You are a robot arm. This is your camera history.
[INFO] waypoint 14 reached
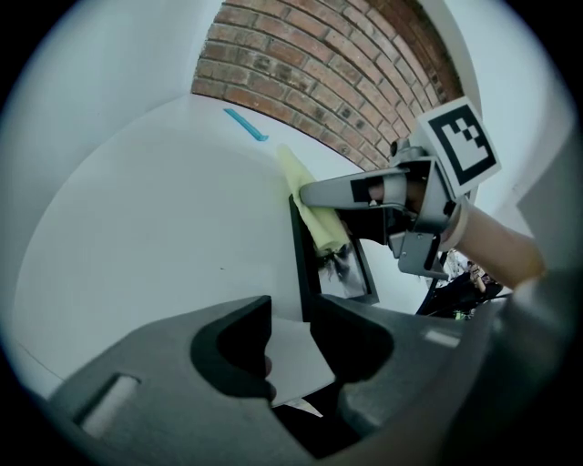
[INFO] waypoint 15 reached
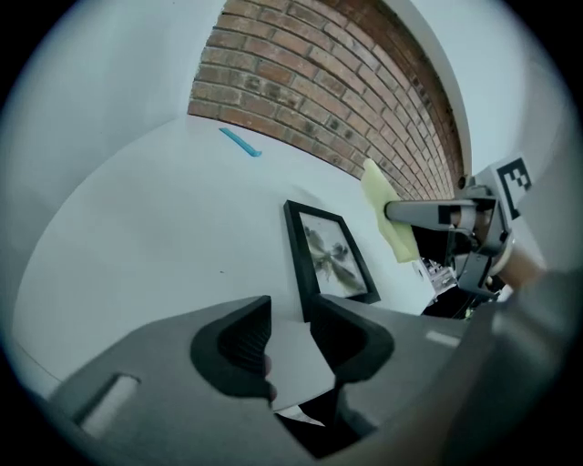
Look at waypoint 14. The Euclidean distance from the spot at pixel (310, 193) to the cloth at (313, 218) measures 3.0 cm.
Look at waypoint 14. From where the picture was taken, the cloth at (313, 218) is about 15.9 cm away.
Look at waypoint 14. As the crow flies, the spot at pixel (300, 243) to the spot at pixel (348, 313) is 9.4 cm.
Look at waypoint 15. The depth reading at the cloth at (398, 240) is 14.7 cm.
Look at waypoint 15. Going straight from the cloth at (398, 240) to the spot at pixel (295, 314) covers 14.9 cm.
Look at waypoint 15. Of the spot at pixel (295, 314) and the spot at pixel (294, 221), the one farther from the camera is the spot at pixel (294, 221).
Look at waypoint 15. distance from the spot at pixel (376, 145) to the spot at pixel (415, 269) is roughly 55.5 cm
